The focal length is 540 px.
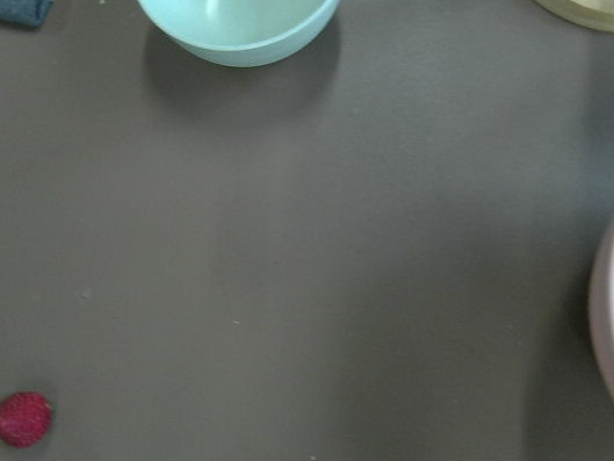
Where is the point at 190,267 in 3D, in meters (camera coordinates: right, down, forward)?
(-0.074, 0.024, 0.337)

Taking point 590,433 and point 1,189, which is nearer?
point 590,433

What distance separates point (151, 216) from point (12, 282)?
0.335ft

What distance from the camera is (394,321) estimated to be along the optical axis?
0.32 meters

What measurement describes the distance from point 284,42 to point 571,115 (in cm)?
18.1

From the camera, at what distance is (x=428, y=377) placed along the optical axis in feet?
1.01

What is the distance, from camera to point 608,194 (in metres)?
0.32

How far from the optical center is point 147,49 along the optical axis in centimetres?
37.6

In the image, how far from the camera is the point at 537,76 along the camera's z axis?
34.4 centimetres

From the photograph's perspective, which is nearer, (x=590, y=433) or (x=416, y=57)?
(x=590, y=433)

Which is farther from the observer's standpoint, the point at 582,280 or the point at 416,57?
the point at 416,57

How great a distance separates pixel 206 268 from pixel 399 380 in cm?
13.5

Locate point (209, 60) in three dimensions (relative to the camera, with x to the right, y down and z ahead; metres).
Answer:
(-0.061, -0.107, 0.339)

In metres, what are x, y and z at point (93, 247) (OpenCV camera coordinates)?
(-0.140, 0.011, 0.346)

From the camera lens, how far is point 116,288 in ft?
1.11

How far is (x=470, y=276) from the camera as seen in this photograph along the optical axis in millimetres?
320

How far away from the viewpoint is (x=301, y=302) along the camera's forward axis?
326 mm

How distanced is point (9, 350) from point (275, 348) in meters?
0.17

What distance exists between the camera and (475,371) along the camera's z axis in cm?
30.7

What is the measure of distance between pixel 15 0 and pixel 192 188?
20.0 centimetres

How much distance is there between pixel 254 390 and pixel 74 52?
0.27m
